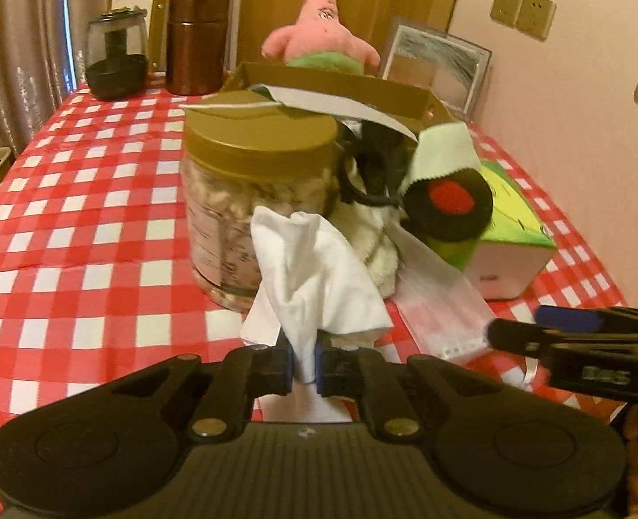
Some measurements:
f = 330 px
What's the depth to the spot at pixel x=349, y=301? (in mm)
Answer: Roughly 151 mm from the viewpoint.
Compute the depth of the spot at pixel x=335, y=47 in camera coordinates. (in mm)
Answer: The camera is 498 mm from the spot at pixel x=335, y=47.
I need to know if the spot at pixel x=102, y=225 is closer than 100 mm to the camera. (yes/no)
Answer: no
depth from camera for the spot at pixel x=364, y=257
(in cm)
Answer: 24.2 cm, roughly.
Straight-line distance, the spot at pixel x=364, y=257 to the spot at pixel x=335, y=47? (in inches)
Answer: It's about 18.0 in.
